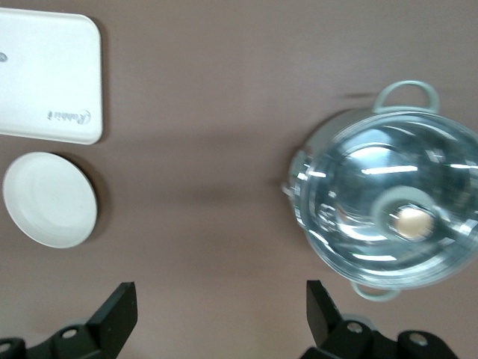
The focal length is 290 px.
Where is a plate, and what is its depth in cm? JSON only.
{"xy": [50, 200], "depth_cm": 59.2}
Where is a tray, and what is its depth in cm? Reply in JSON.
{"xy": [48, 78], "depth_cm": 52.6}
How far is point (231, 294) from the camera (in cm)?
59.0
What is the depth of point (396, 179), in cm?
45.3
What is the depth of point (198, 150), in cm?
52.5
